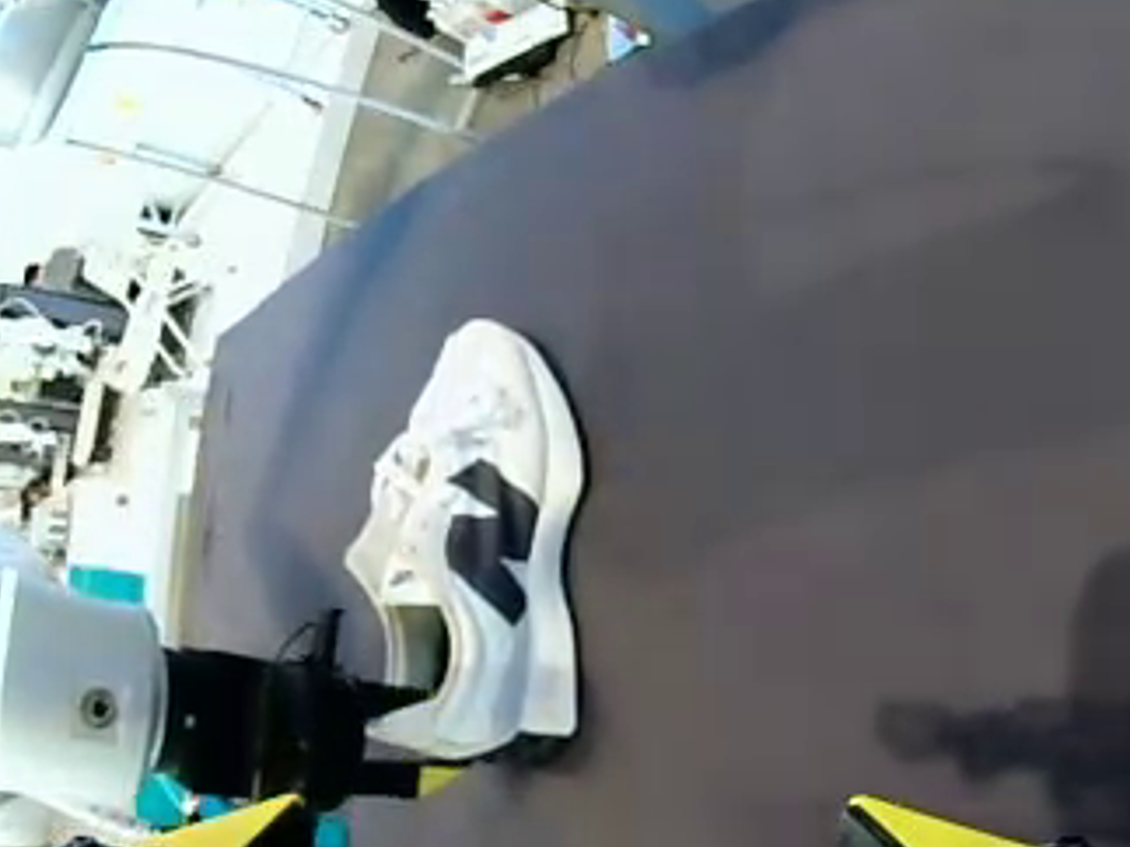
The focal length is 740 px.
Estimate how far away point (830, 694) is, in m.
0.334
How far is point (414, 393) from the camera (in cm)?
63.5
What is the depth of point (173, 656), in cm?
30.2
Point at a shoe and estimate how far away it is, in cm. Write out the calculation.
Position in the image: (474, 533)
Opposite edges: (355, 537), (569, 543)
Span in the image = √((569 − 355)² + (543 − 537)²) = 214 px
Physical span ≈ 13.1 cm
Depth = focal length × physical span / span in the image = 740 × 13.1 / 214 = 45.3 cm
